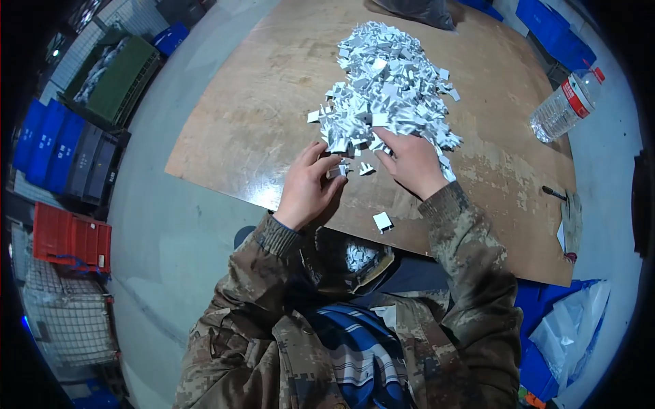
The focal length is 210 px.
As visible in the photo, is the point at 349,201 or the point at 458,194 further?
the point at 349,201

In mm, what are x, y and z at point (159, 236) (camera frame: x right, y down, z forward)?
(-1278, 246, 1191)

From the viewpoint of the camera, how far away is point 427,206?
0.31m

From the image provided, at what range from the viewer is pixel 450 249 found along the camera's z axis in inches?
11.20

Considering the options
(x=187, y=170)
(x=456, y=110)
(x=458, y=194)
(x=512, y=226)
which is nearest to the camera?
(x=458, y=194)

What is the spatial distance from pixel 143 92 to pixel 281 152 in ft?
9.77

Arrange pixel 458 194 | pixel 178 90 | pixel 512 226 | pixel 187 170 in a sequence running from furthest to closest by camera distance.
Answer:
1. pixel 178 90
2. pixel 187 170
3. pixel 512 226
4. pixel 458 194

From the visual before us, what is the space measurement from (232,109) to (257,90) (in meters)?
0.08

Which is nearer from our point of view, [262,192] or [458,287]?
[458,287]

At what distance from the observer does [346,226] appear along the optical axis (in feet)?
1.21

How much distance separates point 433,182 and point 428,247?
120mm

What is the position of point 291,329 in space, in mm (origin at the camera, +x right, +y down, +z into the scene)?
(-60, 202, 289)

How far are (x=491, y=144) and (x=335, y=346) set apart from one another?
535 mm

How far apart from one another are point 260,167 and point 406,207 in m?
0.30

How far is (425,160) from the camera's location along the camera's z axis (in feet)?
0.99

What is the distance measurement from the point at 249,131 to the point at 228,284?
0.34 m

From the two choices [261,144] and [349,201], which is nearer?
[349,201]

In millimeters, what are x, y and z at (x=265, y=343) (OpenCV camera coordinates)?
(-97, 214, 259)

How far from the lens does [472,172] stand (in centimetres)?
35.8

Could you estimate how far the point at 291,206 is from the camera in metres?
0.34

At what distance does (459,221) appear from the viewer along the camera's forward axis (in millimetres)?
271

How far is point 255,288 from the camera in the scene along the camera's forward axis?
1.063 ft

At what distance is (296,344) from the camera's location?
247 millimetres
